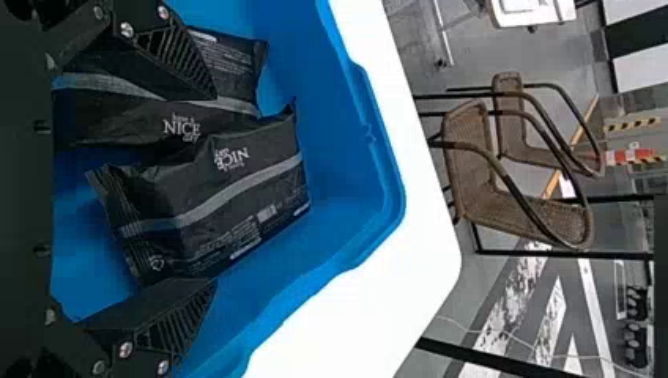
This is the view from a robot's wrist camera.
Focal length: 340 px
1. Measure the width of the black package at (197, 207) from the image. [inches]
about 2.9 in
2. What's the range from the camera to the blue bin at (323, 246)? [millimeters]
about 228 mm
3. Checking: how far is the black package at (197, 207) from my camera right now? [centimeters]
about 18.3 cm
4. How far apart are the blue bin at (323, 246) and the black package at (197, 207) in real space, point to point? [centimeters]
about 8.4 cm
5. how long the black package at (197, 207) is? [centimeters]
about 11.9 cm
